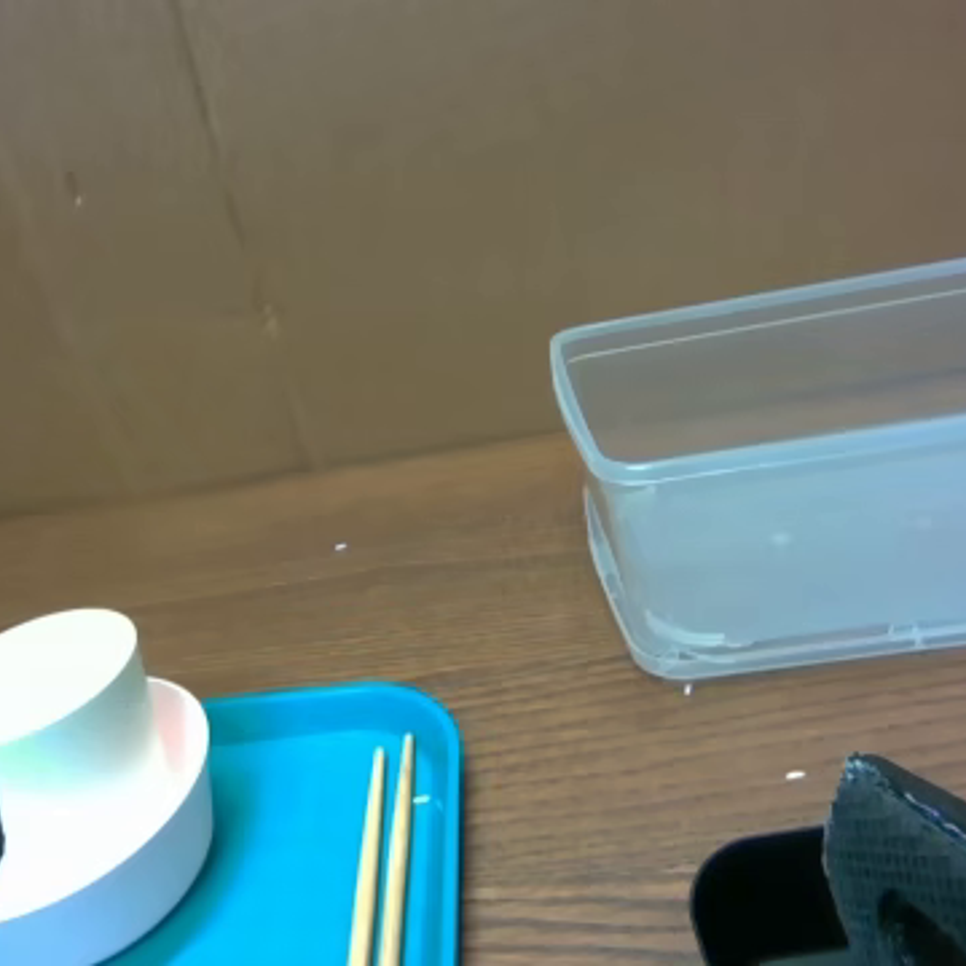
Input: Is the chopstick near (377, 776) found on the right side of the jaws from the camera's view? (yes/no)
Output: no
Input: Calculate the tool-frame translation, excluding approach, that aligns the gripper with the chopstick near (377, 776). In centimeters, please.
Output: 1.4 left and 18.3 down
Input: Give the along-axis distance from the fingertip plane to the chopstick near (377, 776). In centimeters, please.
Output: 19.7
